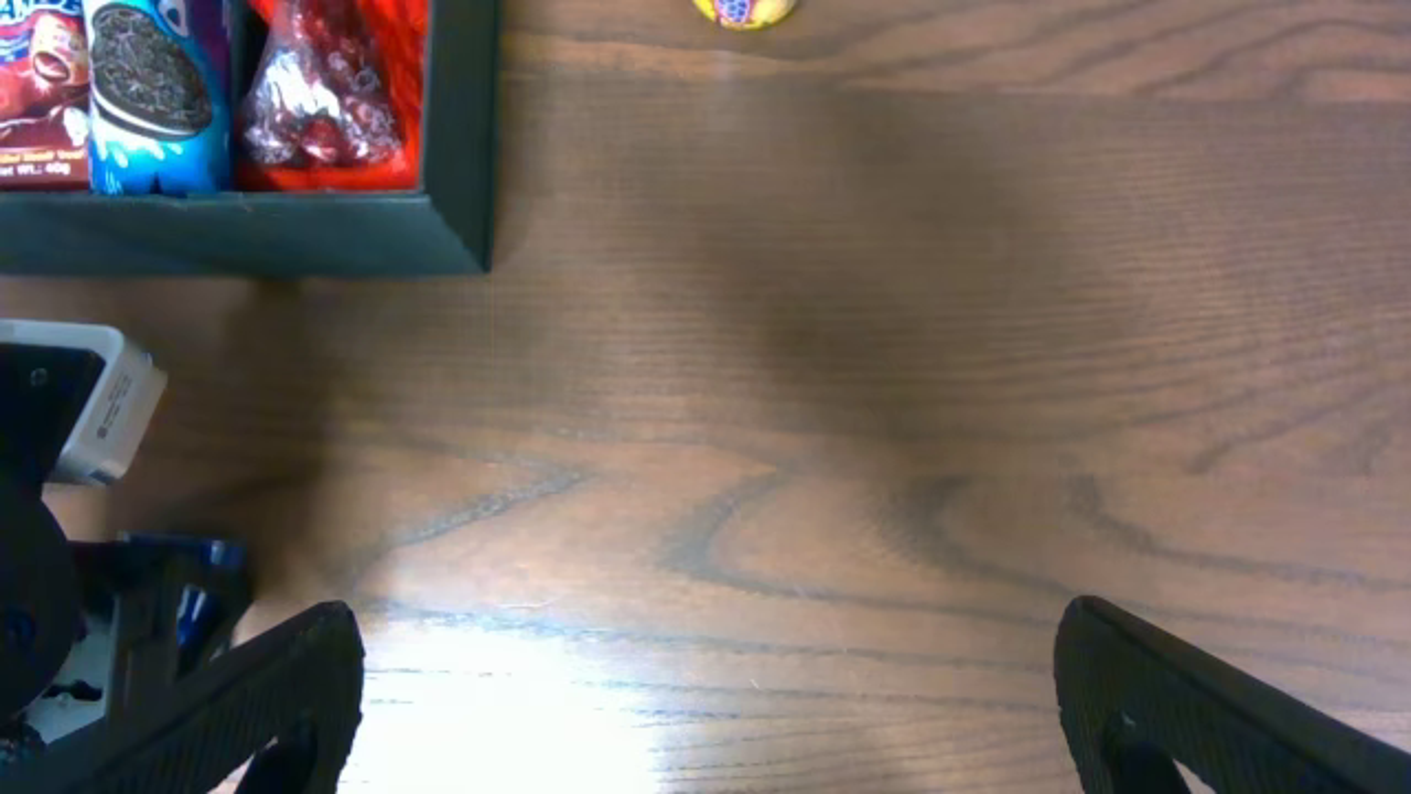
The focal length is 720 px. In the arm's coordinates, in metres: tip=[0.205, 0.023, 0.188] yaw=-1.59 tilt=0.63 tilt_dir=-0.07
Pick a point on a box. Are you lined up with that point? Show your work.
Box: pixel (267, 234)
Going straight down, the gripper lands at: (681, 579)
Offset right in the image ≈ -0.151 m
Offset up in the image ≈ 0.123 m
Image right, in the arm's axes = (cos(yaw), sin(yaw)) = (cos(-1.59), sin(-1.59)) = (-0.019, -1.000)
Image up, in the arm's axes = (-sin(yaw), cos(yaw)) = (1.000, -0.019)
Move = offset right * image right + offset up * image up = -0.151 * (-0.019, -1.000) + 0.123 * (1.000, -0.019) = (0.126, 0.149) m
Target = tip + move = (0.205, 0.023) + (0.126, 0.149) = (0.331, 0.172) m
Distance to move = sqrt(0.126^2 + 0.149^2) = 0.195 m
Lined up (within 0.02 m)? 0.195 >= 0.02, so no
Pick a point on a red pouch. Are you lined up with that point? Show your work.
Red pouch: pixel (331, 120)
Going straight down, the gripper lands at: (681, 579)
Offset right in the image ≈ -0.137 m
Offset up in the image ≈ 0.173 m
Image right, in the arm's axes = (cos(yaw), sin(yaw)) = (cos(-1.59), sin(-1.59)) = (-0.019, -1.000)
Image up, in the arm's axes = (-sin(yaw), cos(yaw)) = (1.000, -0.019)
Move = offset right * image right + offset up * image up = -0.137 * (-0.019, -1.000) + 0.173 * (1.000, -0.019) = (0.176, 0.134) m
Target = tip + move = (0.205, 0.023) + (0.176, 0.134) = (0.381, 0.157) m
Distance to move = sqrt(0.176^2 + 0.134^2) = 0.221 m
Lined up (within 0.02 m)? 0.221 >= 0.02, so no
